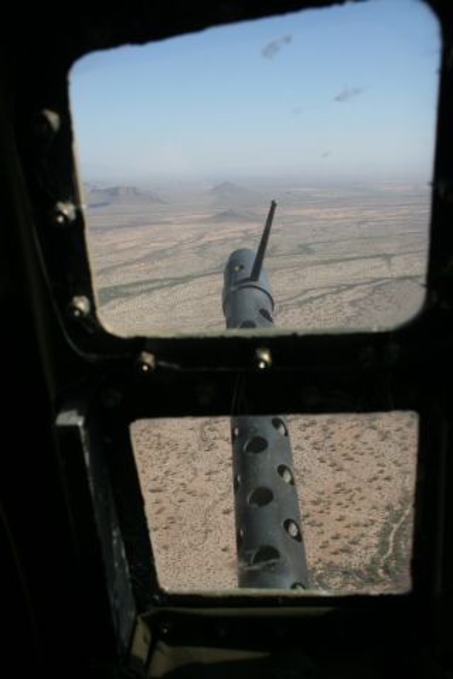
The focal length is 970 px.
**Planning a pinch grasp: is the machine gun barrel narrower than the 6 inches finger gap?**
yes

